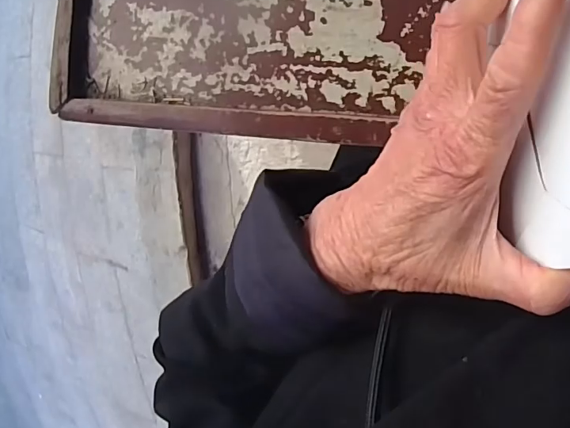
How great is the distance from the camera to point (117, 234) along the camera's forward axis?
1.420 metres

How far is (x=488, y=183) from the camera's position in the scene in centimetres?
17.1

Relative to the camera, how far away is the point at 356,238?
0.701 feet

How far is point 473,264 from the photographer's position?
0.185 m

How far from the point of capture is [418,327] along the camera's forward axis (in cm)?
22.1

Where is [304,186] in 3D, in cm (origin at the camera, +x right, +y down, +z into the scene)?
(1.1, -1.5, 26.2)

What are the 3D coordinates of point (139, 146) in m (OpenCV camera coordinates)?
(-0.360, -0.142, 1.144)

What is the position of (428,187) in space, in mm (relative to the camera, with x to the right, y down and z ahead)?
(56, -10, 184)

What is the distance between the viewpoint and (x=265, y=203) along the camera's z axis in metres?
0.251

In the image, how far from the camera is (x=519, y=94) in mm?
147

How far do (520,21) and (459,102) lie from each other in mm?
49

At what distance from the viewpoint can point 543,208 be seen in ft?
0.548

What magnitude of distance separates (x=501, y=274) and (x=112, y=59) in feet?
1.081

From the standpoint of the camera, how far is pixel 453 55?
0.178 metres
